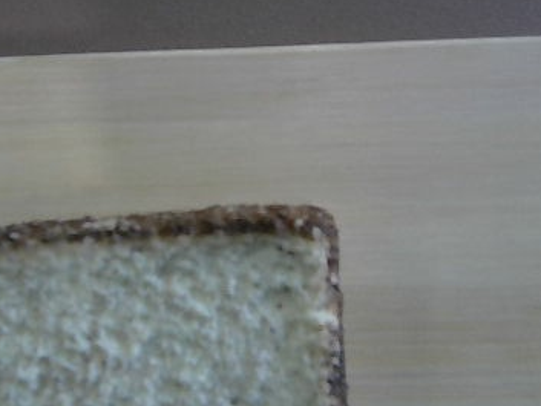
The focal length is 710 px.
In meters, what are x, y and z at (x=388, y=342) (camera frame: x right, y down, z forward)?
(0.026, 0.031, 0.162)

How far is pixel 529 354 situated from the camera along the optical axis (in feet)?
0.525

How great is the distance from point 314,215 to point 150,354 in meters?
0.045

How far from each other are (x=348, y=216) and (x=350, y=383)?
37 mm

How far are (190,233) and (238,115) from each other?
0.100 ft

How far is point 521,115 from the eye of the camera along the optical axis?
0.156m

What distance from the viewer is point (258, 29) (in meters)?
0.169

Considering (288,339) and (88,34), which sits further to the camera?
(88,34)

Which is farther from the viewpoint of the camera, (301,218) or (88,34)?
(88,34)

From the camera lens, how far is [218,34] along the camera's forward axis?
0.558 feet

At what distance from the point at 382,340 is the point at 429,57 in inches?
2.54

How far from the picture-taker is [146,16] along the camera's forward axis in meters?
0.171

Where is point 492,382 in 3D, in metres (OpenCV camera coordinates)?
(0.049, 0.039, 0.161)

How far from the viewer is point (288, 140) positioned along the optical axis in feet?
0.525

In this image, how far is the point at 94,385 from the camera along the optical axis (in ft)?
0.506

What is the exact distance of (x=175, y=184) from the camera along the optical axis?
0.162m

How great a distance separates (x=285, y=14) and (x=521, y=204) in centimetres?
7.0

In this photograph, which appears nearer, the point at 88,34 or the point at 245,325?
the point at 245,325

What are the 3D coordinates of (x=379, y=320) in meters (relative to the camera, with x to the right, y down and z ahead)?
(0.024, 0.026, 0.162)

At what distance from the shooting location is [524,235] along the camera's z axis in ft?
0.518

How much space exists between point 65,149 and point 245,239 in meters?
0.050
